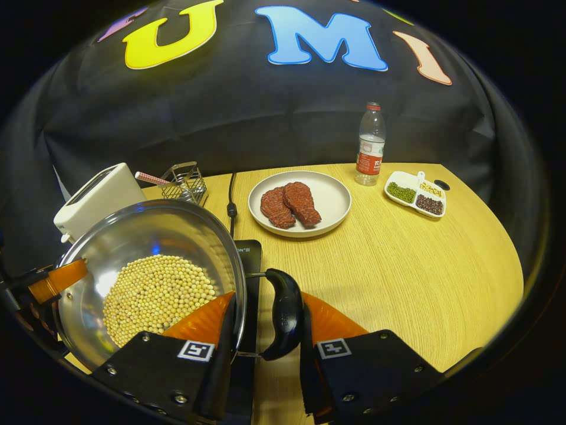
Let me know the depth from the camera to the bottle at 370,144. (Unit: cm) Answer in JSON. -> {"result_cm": 36.9}
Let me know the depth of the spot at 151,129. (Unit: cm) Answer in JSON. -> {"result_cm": 40.7}
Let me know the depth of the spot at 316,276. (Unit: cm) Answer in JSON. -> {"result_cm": 26.6}
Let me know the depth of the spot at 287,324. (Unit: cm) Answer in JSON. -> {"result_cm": 9.5}
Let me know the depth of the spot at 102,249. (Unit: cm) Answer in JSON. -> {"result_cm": 17.3}
